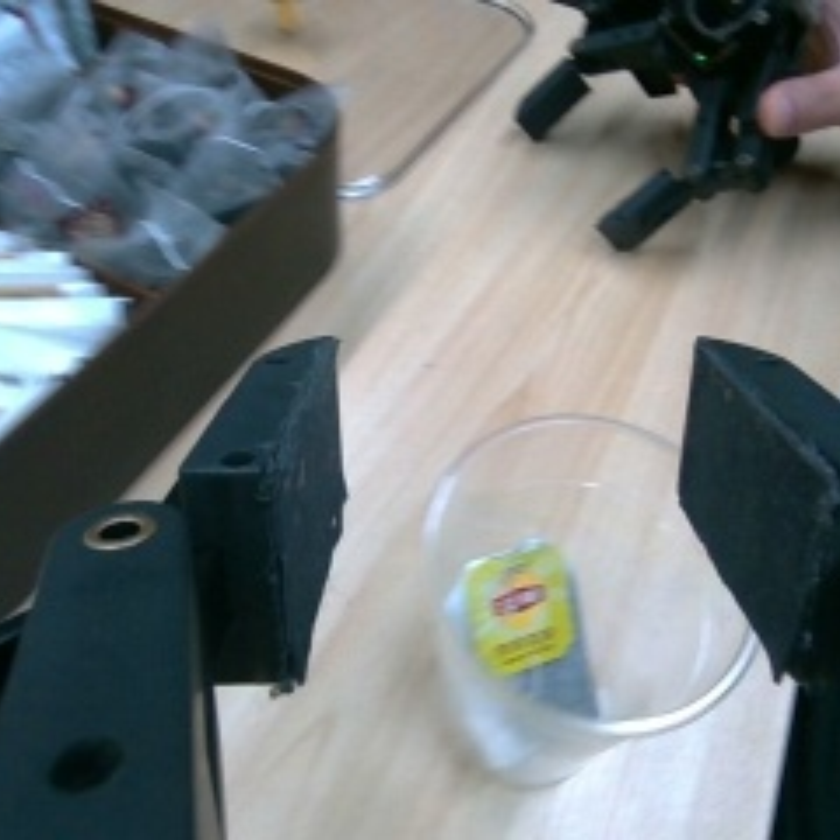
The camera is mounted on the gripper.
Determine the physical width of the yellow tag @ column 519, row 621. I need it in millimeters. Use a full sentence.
The yellow tag @ column 519, row 621 has a width of 29 millimeters.

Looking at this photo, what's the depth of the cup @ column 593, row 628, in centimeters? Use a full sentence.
From the lens, the cup @ column 593, row 628 is about 22.9 centimeters away.

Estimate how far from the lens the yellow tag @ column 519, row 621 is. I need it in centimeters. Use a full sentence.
The depth of the yellow tag @ column 519, row 621 is 20.1 centimeters.

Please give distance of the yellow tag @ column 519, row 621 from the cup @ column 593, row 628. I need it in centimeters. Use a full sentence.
A straight line from the yellow tag @ column 519, row 621 to the cup @ column 593, row 628 would be 3.8 centimeters long.

